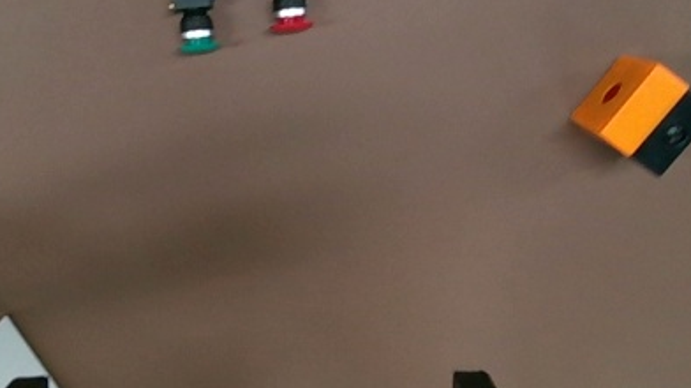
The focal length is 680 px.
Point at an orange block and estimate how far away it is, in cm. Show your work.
Pixel: (637, 90)
Endpoints: (599, 139), (660, 65)
Size in the image = sqrt((660 - 599)^2 + (139 - 65)^2) = 96 px
True size: about 7.4 cm
Depth = focal length * true size / size in the image = 680 * 7.4 / 96 = 52.4 cm
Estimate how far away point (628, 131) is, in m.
0.55
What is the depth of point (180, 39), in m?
0.64
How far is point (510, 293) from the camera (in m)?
0.68
